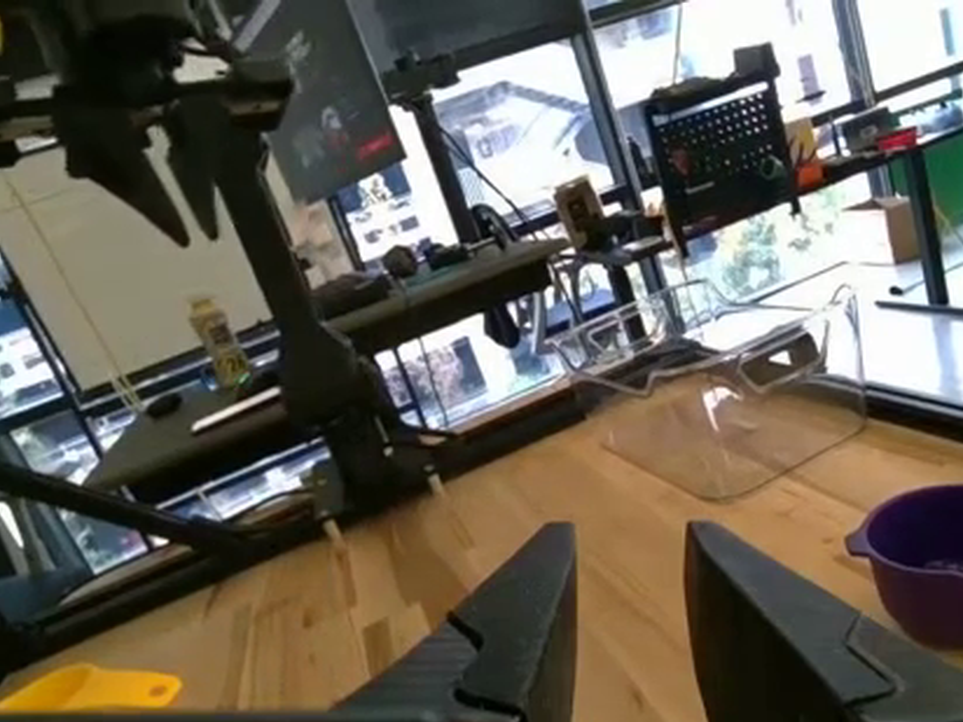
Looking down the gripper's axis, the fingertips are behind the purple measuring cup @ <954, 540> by 22.7 cm.
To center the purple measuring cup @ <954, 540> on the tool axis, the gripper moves 17.7 cm right and 12.7 cm down.
